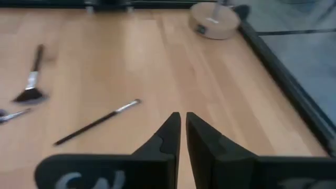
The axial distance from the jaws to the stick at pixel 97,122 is 154 mm.
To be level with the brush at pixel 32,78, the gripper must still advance 215 mm.
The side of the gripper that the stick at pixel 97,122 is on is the left.
